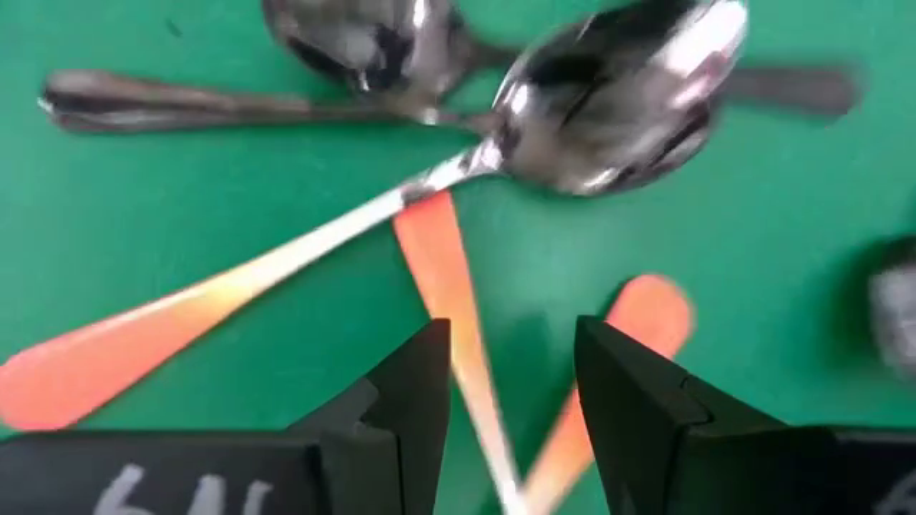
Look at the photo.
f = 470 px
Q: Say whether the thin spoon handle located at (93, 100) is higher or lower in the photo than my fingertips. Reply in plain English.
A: In the photo, the thin spoon handle located at (93, 100) appears higher than the fingertips.
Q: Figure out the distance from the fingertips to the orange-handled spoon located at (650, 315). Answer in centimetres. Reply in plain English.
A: Measured at the fingertips, my distance to the orange-handled spoon located at (650, 315) is 4.9 cm.
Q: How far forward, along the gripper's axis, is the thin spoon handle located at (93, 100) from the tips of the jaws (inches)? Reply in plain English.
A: Only counting the approach direction, the thin spoon handle located at (93, 100) is forward of the fingertip plane by 1.3 in.
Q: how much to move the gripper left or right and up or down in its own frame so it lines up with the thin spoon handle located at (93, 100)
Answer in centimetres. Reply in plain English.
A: The in-plane displacement from the gripper axis to the thin spoon handle located at (93, 100) amounts to 10.8 cm left and 5.2 cm up.
